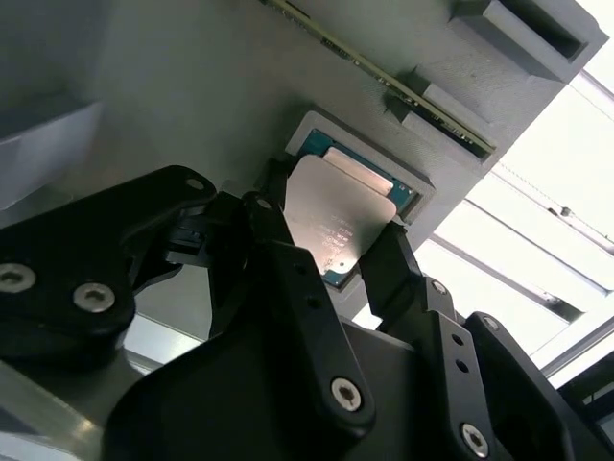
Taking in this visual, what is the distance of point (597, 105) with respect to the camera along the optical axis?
146 millimetres

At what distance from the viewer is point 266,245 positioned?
0.296 feet

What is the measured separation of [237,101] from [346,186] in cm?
5.1

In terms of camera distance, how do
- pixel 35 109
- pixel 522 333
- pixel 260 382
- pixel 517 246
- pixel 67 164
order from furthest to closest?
pixel 522 333 → pixel 517 246 → pixel 67 164 → pixel 35 109 → pixel 260 382

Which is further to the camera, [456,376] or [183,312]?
[183,312]

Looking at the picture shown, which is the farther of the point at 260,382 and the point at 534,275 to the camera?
the point at 534,275

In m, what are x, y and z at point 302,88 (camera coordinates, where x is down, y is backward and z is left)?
(-0.051, -0.138, 0.001)

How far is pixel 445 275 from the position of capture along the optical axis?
186mm

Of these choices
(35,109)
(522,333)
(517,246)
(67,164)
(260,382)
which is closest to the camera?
(260,382)

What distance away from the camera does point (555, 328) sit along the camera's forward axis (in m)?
0.20

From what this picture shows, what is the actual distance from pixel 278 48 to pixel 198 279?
0.357 feet

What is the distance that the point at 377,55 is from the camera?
131mm

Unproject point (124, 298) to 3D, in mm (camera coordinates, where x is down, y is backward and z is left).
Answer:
(12, -65, 31)

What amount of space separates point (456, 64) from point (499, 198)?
64 mm

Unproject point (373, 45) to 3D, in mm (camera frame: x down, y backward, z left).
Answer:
(-63, -130, -23)

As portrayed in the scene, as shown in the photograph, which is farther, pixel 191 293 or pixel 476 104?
pixel 191 293

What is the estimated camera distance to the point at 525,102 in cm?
13.8

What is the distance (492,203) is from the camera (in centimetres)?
16.7

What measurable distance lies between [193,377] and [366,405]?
2.9 centimetres

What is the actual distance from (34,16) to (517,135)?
0.18 m

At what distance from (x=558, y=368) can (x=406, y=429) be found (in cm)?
20.2

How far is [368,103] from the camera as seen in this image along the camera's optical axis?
14.0cm

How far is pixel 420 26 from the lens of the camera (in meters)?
0.13
